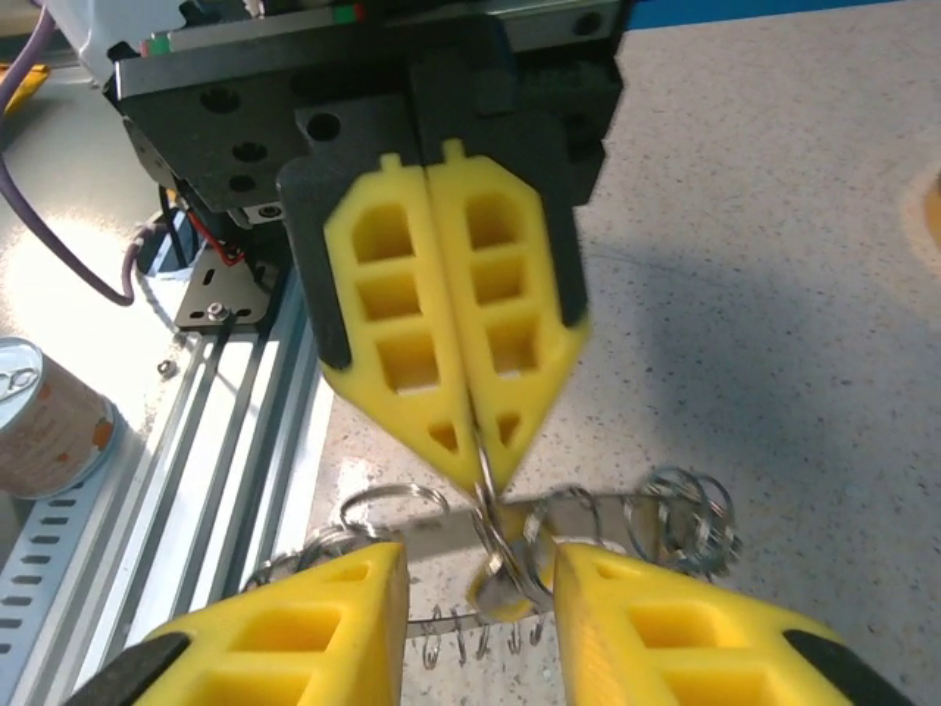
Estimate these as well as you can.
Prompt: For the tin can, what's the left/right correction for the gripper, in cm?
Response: left: 23.2

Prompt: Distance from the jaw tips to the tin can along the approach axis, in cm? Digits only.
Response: 19.7

